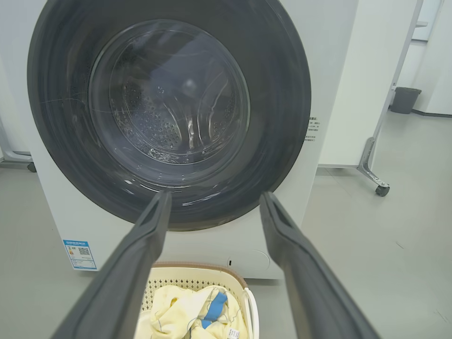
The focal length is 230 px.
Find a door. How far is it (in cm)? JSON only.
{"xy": [286, 117], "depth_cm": 38.6}
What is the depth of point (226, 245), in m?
0.568
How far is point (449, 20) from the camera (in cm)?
249.9
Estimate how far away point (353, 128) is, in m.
1.122
